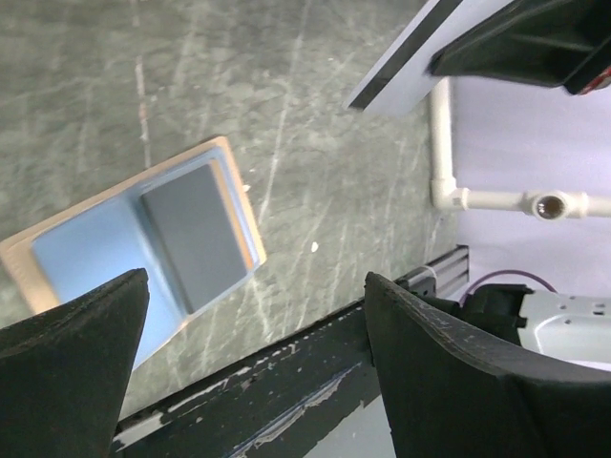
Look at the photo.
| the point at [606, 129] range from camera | 64.5cm |
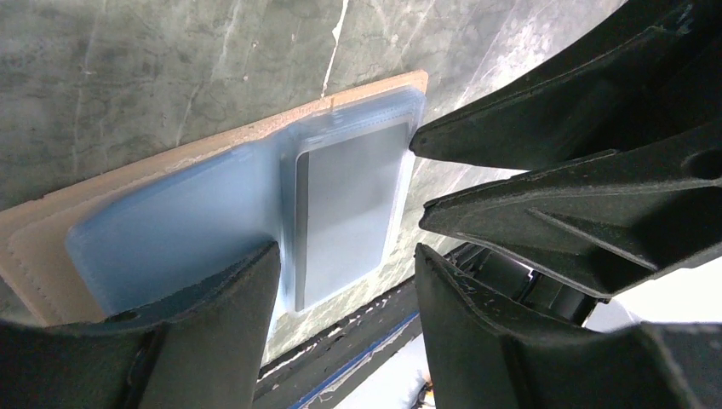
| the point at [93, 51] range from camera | 7.6cm |
